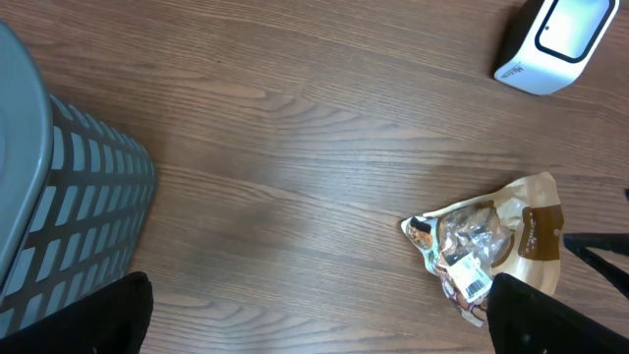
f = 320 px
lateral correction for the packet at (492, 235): right
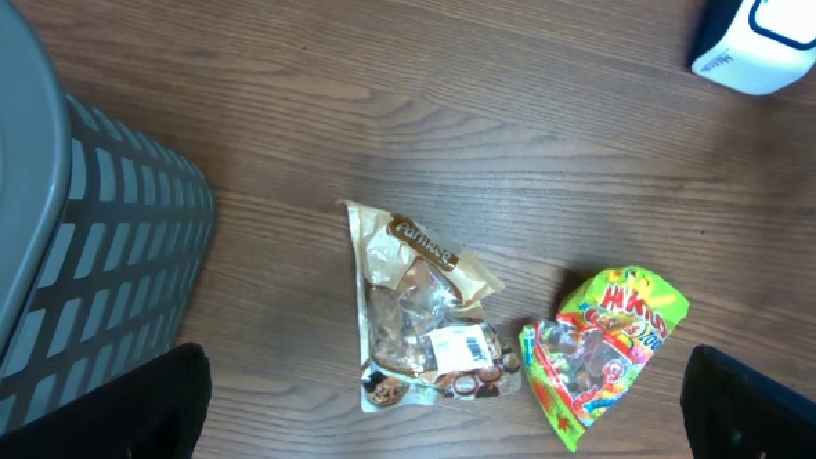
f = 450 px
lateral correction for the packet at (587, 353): right
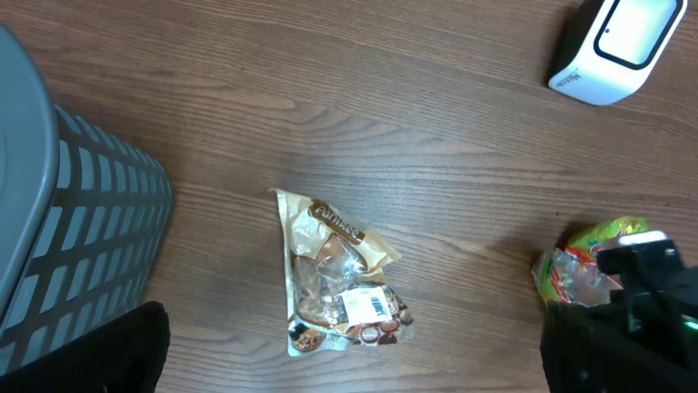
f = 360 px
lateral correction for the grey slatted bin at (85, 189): left
